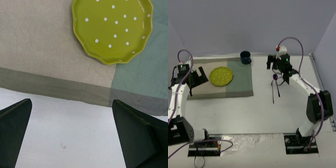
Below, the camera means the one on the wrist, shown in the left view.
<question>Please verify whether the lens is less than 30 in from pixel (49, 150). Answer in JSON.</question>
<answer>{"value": true}</answer>
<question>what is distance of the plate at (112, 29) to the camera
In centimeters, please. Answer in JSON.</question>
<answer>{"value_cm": 32}</answer>
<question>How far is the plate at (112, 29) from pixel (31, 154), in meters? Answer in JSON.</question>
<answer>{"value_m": 0.35}</answer>
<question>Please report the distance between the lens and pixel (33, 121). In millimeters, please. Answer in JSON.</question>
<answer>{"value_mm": 305}</answer>
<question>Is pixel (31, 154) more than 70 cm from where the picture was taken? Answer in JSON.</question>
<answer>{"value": false}</answer>
